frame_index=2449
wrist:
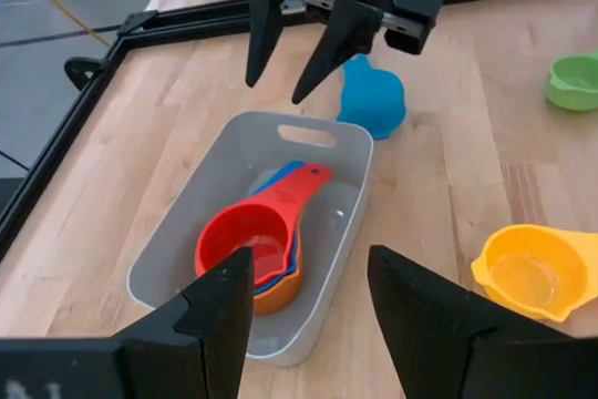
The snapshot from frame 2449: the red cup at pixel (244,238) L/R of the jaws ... left
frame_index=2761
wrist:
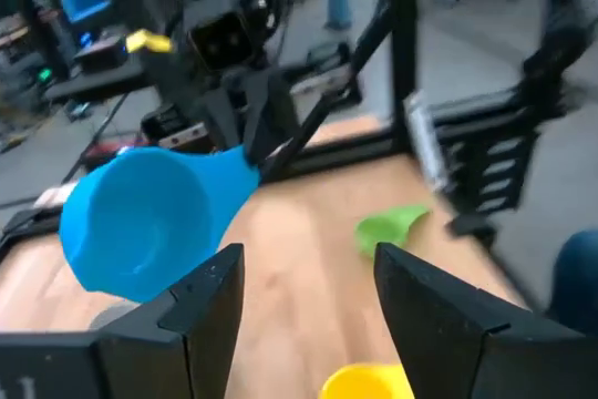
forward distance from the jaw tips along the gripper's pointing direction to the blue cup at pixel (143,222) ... 6.1 cm
